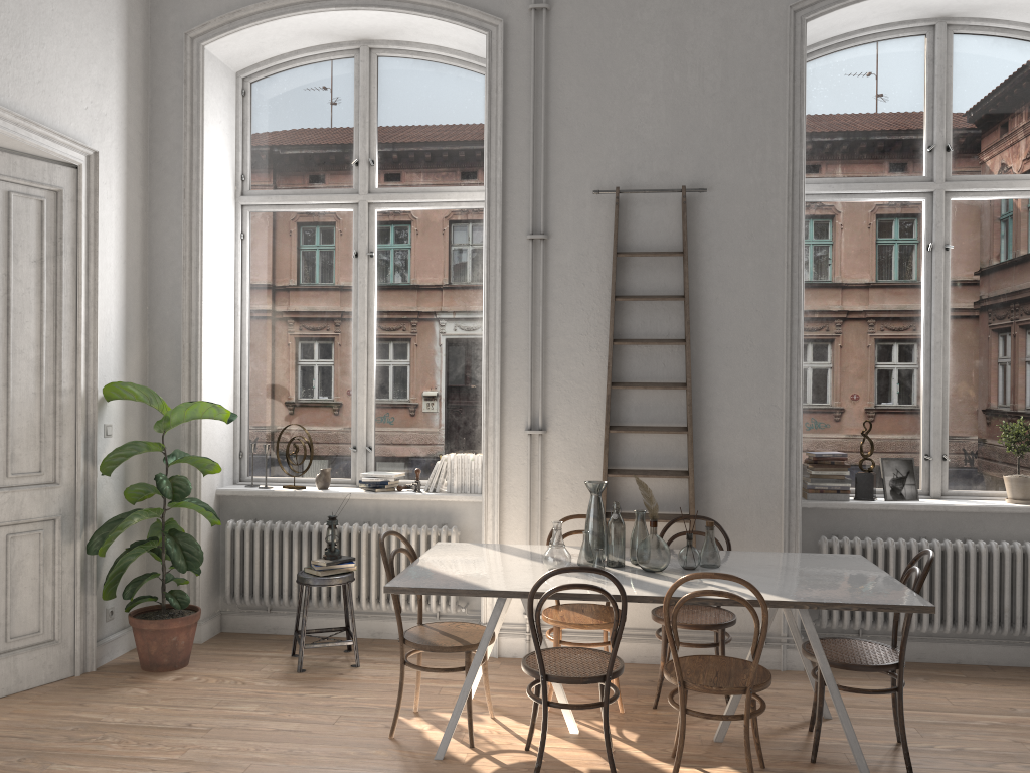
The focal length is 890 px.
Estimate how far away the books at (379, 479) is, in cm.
578.8
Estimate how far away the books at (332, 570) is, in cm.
527.4
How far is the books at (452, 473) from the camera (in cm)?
578.1
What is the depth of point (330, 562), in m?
5.263
